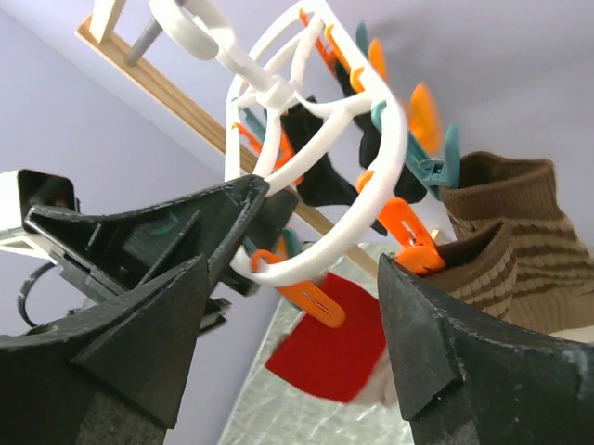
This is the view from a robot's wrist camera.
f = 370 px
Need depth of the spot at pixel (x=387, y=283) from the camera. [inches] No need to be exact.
5 in or so.
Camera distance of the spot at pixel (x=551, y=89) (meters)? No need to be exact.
It's roughly 0.37 m from the lens.
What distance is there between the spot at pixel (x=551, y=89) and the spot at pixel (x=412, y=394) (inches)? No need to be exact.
Around 15 in.
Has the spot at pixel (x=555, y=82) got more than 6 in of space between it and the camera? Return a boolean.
True
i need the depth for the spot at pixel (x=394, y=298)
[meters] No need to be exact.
It's about 0.12 m away.
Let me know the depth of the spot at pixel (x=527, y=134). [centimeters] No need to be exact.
It's 43 cm away.
